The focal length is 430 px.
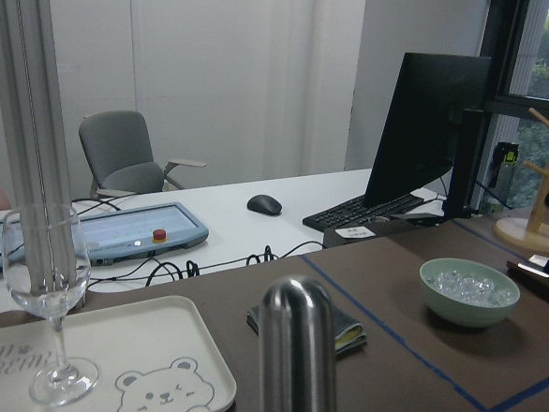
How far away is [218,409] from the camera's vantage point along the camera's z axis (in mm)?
448

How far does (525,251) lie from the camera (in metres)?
0.886

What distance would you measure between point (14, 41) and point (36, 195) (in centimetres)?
17.1

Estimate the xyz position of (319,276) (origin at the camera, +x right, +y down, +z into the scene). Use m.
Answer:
(0.077, 0.121, 0.741)

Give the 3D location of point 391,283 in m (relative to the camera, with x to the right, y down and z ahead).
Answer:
(0.197, 0.131, 0.734)

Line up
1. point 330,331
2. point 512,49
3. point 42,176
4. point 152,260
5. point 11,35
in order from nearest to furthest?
point 330,331 < point 11,35 < point 42,176 < point 152,260 < point 512,49

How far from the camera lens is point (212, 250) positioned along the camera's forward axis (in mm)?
1003

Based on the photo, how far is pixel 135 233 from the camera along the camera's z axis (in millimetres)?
1023

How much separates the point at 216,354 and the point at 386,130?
514 millimetres

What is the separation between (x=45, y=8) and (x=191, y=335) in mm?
416

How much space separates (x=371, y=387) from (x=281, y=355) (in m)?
0.421

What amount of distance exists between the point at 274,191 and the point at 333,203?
0.203m

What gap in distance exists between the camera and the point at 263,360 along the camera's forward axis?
14.2cm

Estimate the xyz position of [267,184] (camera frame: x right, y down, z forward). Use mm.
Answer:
(-24, -71, 1461)

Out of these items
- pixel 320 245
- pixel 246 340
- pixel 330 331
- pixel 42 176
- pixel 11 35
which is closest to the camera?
pixel 330 331

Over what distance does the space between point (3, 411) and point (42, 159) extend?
0.905 ft

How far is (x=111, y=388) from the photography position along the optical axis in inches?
18.73

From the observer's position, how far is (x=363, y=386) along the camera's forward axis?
50.8cm

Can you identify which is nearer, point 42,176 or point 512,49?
point 42,176

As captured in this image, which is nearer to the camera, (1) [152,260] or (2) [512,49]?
(1) [152,260]

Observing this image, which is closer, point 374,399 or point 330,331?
point 330,331

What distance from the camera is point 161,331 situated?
0.576m

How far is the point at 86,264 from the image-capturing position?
0.450m
